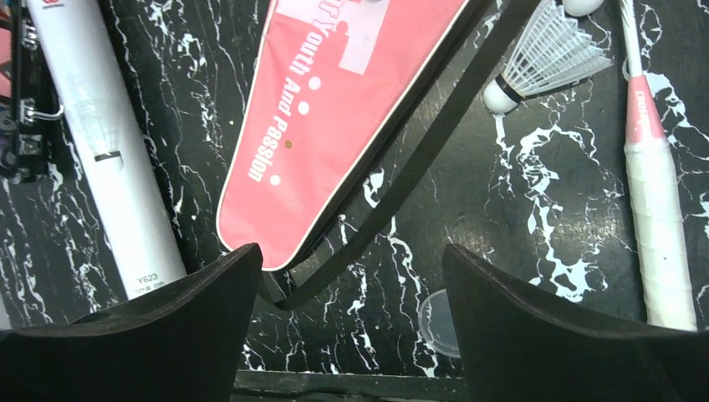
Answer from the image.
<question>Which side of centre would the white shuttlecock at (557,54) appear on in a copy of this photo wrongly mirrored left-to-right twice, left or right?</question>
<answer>right</answer>
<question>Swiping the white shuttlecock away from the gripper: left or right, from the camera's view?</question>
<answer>right</answer>
